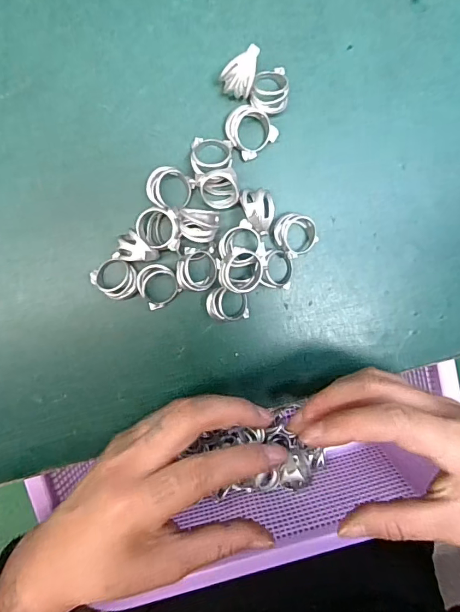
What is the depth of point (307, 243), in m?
0.236
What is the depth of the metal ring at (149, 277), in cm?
23.8
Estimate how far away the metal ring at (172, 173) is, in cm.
22.9
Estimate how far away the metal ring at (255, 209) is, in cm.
23.0
